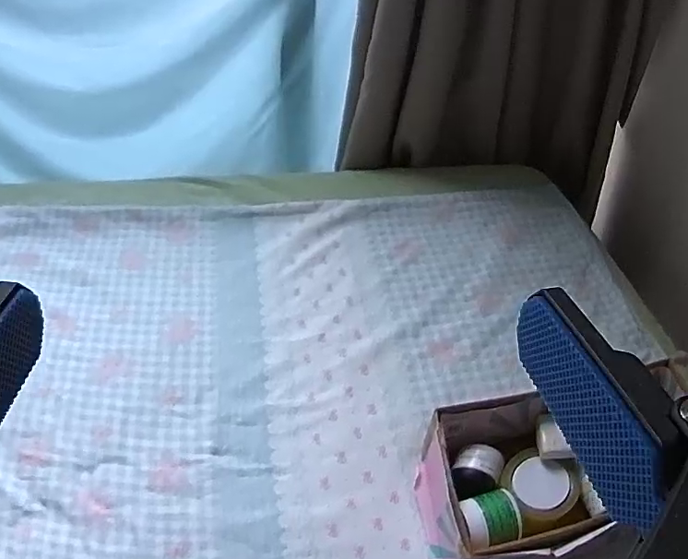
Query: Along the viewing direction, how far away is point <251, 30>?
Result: 100.7 cm
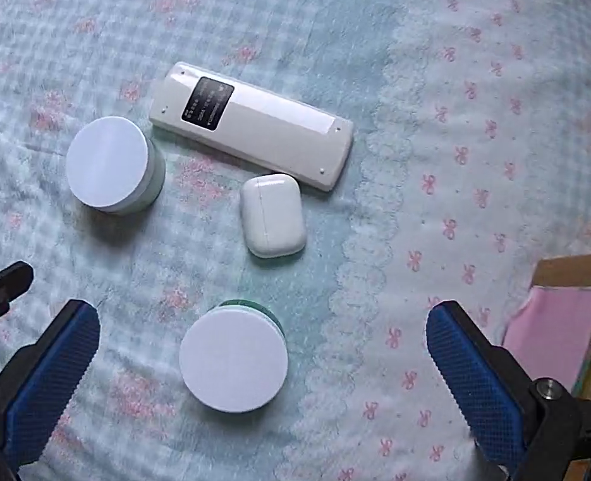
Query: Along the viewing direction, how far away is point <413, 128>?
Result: 27.5 cm
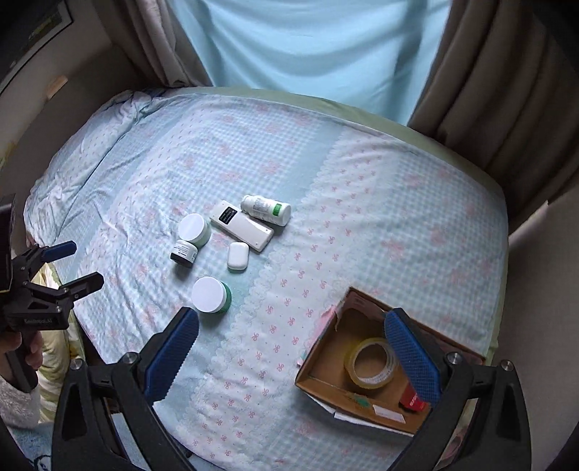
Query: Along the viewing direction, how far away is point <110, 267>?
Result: 47.3 cm
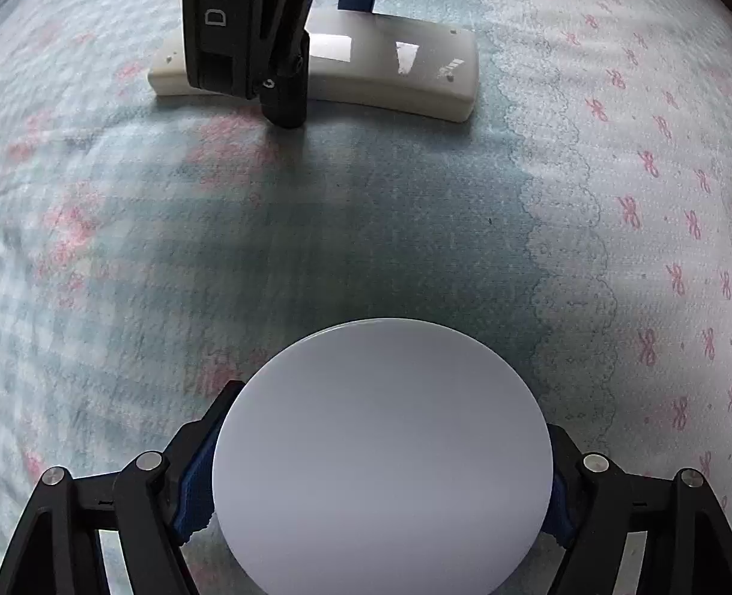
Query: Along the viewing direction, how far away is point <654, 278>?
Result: 12.0 cm
